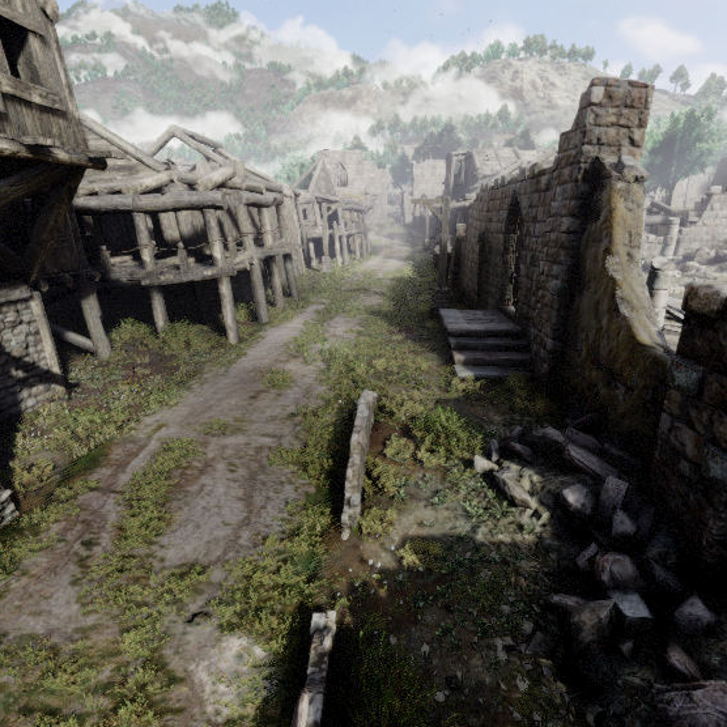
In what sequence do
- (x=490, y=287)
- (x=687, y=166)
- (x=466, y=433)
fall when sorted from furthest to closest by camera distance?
(x=687, y=166) → (x=490, y=287) → (x=466, y=433)

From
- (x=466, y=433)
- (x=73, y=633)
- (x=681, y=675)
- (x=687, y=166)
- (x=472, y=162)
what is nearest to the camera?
(x=681, y=675)

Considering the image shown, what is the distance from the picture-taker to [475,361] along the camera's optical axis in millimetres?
12006

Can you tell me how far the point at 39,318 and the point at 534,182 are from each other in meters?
13.6

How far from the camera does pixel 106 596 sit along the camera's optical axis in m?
5.62

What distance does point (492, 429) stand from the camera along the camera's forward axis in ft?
30.1

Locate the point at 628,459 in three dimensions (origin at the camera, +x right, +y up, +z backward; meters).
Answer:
(4.43, -1.60, -6.83)

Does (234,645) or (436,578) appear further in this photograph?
(436,578)

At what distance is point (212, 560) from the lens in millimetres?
5988

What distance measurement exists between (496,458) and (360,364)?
517cm

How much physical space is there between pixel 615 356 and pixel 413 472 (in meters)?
4.40

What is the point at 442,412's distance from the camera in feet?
30.4

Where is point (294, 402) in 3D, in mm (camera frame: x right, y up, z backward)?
(-1608, -902, -10067)

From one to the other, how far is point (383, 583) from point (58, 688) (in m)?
3.69

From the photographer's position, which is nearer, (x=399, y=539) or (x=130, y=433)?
(x=399, y=539)

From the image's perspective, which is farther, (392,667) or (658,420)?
(658,420)

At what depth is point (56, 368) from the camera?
36.0 feet

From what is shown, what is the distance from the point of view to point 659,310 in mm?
10978

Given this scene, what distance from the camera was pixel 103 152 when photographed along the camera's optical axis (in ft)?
28.9

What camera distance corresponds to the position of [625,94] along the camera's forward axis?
26.7 ft

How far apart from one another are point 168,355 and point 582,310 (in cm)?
1196

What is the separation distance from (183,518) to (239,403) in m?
3.67

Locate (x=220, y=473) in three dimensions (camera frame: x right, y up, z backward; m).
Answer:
(-2.55, -1.97, -7.72)
